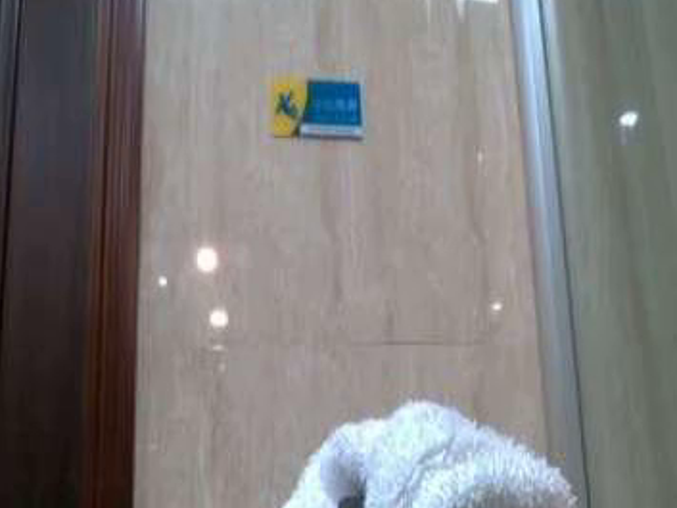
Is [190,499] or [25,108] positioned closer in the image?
[190,499]

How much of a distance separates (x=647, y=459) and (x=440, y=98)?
1.339 ft

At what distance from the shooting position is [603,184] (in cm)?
76.7

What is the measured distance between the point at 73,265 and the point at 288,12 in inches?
14.35

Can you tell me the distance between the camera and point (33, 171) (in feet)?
2.709

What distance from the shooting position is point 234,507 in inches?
26.01

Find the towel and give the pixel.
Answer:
[430,474]

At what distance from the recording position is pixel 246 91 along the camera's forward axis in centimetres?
76.7

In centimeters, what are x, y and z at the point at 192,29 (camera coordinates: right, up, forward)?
(-17.9, 20.5, 78.5)

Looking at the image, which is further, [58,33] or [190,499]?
[58,33]

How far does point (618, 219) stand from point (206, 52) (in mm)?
525

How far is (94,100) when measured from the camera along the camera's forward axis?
0.756m

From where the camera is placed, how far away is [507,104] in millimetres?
806

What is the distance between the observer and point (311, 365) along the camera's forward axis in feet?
2.307

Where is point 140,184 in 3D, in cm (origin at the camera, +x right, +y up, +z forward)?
(-22.7, 5.9, 72.9)

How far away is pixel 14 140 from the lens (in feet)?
2.733

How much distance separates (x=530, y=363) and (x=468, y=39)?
0.325 metres
